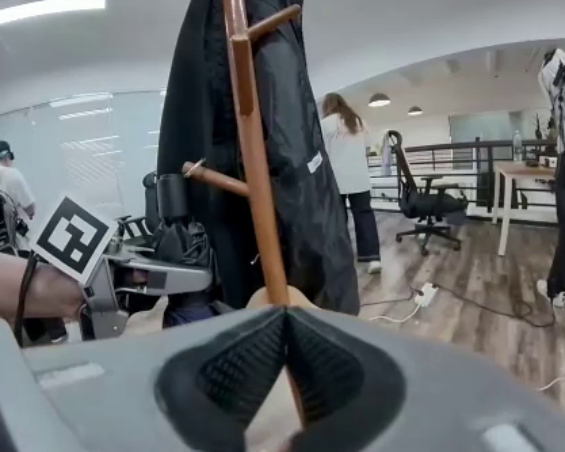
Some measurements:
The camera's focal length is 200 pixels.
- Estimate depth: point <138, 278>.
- 18.7cm
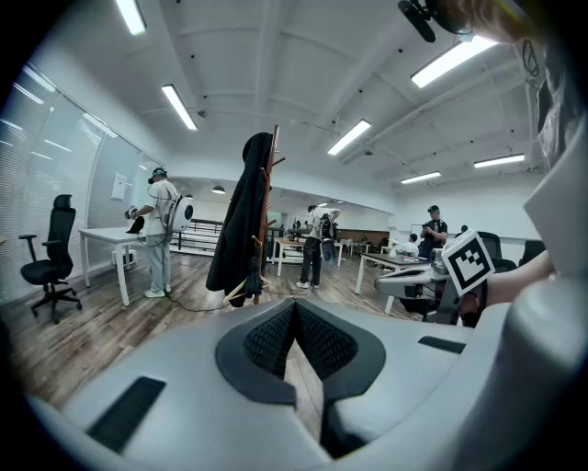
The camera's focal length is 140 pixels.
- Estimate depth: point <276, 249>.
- 379.8cm
